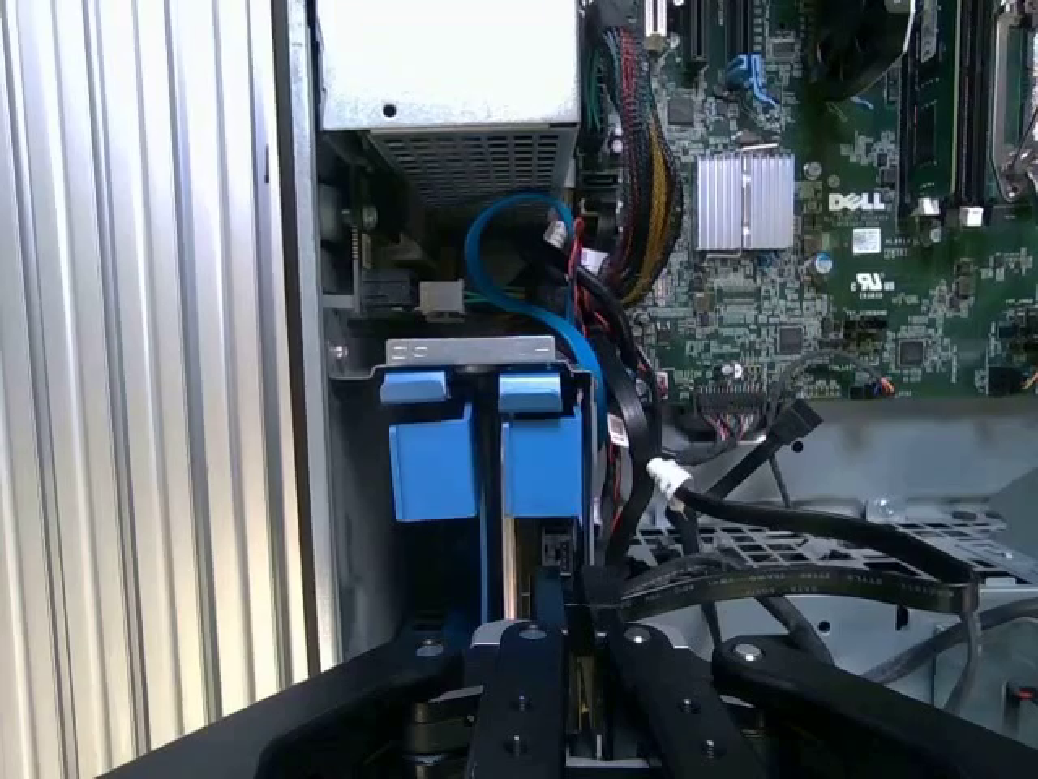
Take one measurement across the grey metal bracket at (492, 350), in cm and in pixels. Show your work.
Physical size ~ 4.4 cm
Edge pixels: (386, 353), (555, 349)
Apparent size = sqrt((555 - 386)**2 + (353 - 349)**2) = 169 px
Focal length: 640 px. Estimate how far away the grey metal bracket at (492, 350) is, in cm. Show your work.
Distance from the camera = focal length * physical size / apparent size = 640 * 4.4 / 169 = 16.7 cm
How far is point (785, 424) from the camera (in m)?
0.279
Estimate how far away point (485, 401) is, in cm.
17.6
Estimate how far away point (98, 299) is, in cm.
31.6
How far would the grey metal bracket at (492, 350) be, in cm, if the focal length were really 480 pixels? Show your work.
Distance from the camera = focal length * physical size / apparent size = 480 * 4.4 / 169 = 12.5 cm
